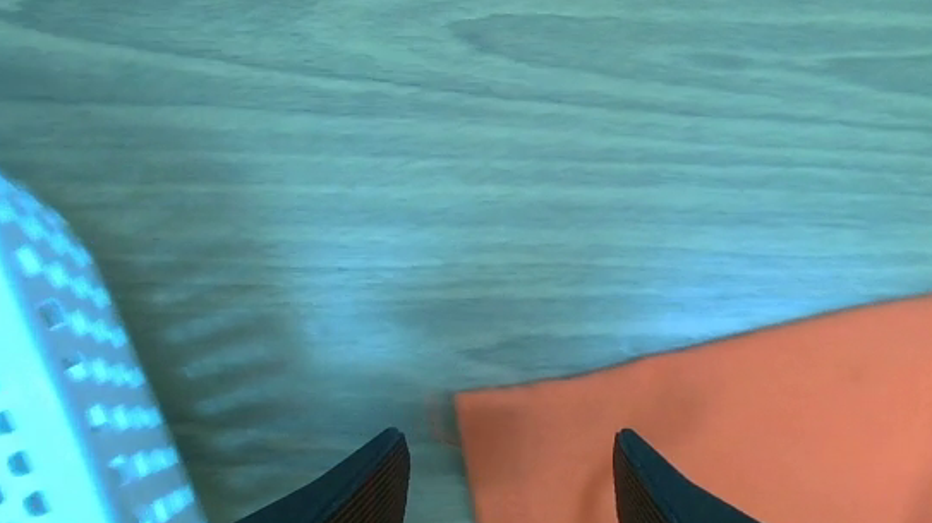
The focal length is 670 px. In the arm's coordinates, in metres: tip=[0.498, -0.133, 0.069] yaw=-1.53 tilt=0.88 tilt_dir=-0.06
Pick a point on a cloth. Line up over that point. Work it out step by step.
Cloth: pixel (898, 434)
Where the gripper would land: (495, 414)
Offset right in the picture: about 0.131 m
Offset up in the picture: about -0.009 m
Picture right, in the arm's axes = (cos(yaw), sin(yaw)) = (cos(-1.53), sin(-1.53)) = (0.041, -0.999)
Picture up, in the arm's axes = (-sin(yaw), cos(yaw)) = (0.999, 0.041)
Move = offset right * picture right + offset up * picture up = 0.131 * (0.041, -0.999) + (-0.009) * (0.999, 0.041) = (-0.004, -0.131) m
Goal = tip + move = (0.498, -0.133) + (-0.004, -0.131) = (0.494, -0.264) m
Length of the move = sqrt((-0.004)^2 + (-0.131)^2) = 0.131 m
Lined up before the move (within 0.02 m)? 0.131 >= 0.02, so no
